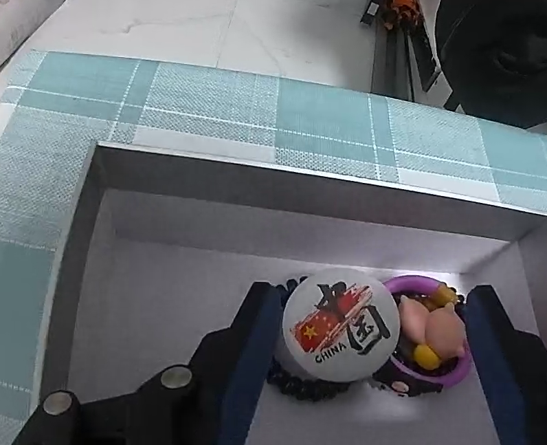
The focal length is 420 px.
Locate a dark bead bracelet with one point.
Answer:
[302, 386]

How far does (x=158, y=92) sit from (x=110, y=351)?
0.135 m

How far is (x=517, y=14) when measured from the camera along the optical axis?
0.364m

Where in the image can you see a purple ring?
[449,380]

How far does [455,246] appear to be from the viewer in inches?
6.82

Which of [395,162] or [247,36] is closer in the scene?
[395,162]

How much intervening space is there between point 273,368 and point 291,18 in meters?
0.972

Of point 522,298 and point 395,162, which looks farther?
point 395,162

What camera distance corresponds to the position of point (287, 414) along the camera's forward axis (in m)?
0.151

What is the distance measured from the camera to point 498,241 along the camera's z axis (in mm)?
170

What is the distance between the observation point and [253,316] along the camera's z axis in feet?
0.344

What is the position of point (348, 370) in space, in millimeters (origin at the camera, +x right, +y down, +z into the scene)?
(24, 52, 140)

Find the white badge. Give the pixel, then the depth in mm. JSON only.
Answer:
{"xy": [339, 327], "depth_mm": 145}

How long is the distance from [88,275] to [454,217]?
136 mm

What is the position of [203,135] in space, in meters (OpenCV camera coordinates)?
(-0.036, -0.043, 0.211)

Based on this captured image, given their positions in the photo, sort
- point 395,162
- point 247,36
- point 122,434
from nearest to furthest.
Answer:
point 122,434 < point 395,162 < point 247,36

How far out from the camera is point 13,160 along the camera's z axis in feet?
0.583

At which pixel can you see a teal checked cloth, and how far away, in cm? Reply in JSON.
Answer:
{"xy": [205, 109], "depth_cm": 22.0}

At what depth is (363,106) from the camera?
0.810 ft

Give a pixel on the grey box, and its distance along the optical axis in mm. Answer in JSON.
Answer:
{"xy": [302, 197], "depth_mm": 147}

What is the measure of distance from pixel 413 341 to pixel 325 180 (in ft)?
0.253

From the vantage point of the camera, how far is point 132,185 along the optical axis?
5.60 inches
